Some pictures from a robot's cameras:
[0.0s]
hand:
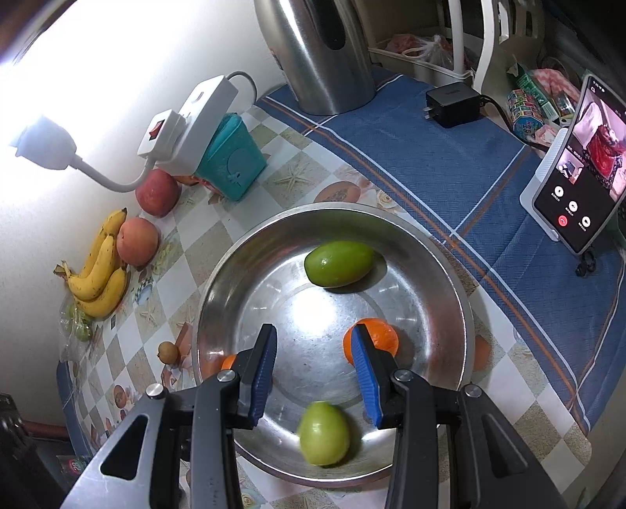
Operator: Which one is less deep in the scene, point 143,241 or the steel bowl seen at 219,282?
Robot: the steel bowl seen at 219,282
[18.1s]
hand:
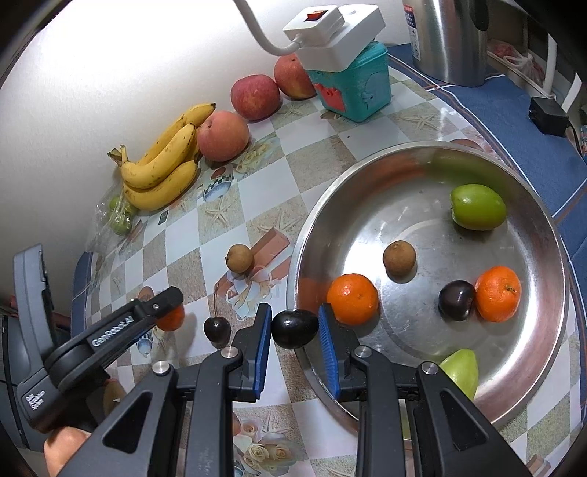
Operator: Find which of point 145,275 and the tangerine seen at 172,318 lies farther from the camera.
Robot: point 145,275
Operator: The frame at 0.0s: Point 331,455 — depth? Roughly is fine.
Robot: 132 millimetres
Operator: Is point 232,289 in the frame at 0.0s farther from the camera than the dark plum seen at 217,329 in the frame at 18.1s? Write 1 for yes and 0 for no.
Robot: 1
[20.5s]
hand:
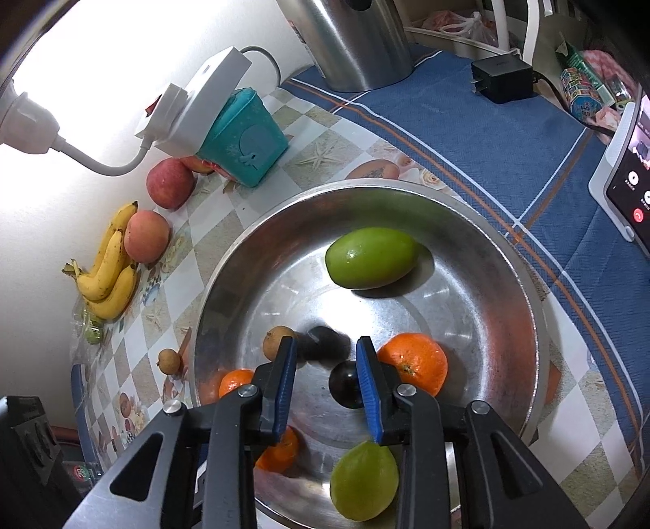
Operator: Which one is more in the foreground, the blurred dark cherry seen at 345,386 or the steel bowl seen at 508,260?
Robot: the steel bowl
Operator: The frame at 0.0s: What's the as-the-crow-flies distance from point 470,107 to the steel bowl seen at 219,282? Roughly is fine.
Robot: 355 millimetres
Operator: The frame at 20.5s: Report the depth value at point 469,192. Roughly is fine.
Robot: 149 millimetres
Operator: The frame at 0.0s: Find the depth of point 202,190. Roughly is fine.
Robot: 320 millimetres
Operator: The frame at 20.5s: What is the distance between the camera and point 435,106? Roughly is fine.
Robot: 183 millimetres
